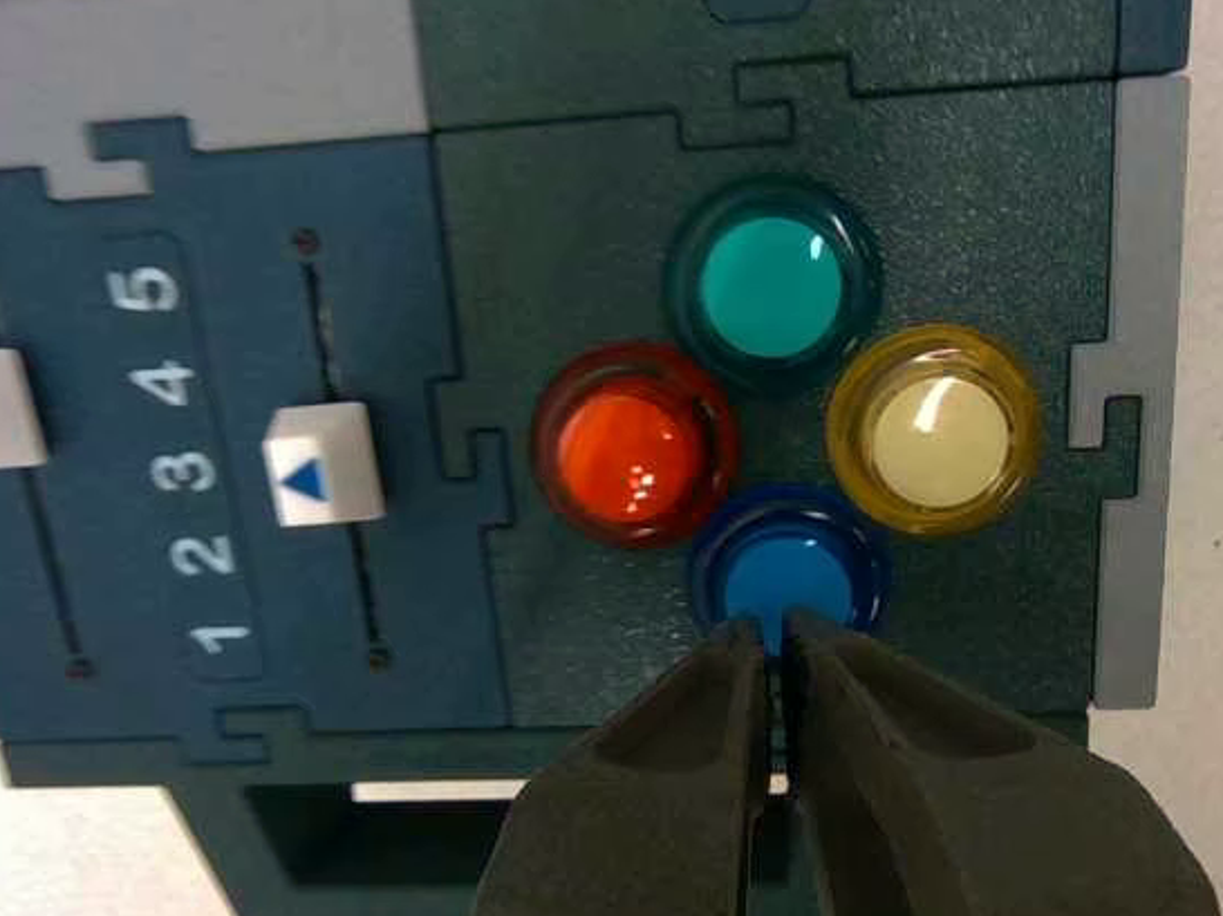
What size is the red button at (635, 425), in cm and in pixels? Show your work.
True size ≈ 3.1 cm
Endpoints: (635, 343), (635, 545)
Size in pixels = 545 − 343 = 202 px
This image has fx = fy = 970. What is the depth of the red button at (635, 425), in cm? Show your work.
Depth = focal length × true size ÷ size in pixels = 970 × 3.1 ÷ 202 = 14.9 cm
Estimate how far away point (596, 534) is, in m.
0.154
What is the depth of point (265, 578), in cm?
16.3
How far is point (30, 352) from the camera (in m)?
0.155
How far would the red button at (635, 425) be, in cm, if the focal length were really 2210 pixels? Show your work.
Depth = focal length × true size ÷ size in pixels = 2210 × 3.1 ÷ 202 = 33.9 cm
